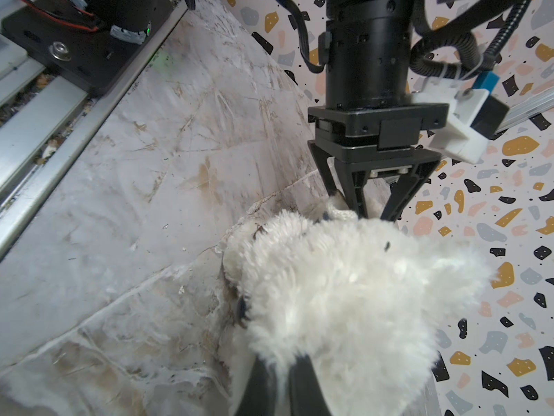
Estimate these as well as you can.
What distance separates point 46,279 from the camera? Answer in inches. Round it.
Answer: 6 inches
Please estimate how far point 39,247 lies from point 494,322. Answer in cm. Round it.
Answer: 75 centimetres
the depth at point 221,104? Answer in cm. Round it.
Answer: 33 centimetres
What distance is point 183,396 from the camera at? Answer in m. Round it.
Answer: 0.18 metres
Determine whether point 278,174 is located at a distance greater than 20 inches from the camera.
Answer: no
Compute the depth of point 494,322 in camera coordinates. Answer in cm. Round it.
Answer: 51 centimetres
